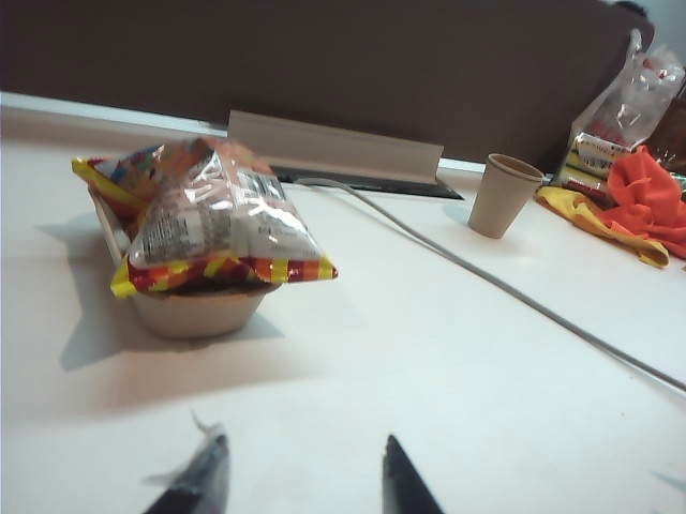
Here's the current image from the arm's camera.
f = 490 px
depth of the spot at pixel column 328, row 292:
17.6 in
depth of the spot at pixel column 599, row 336:
20.8 in
depth of the spot at pixel column 373, row 181:
29.3 in
depth of the spot at pixel column 388, row 286:
19.2 in
depth of the spot at pixel column 181, row 100:
25.4 in
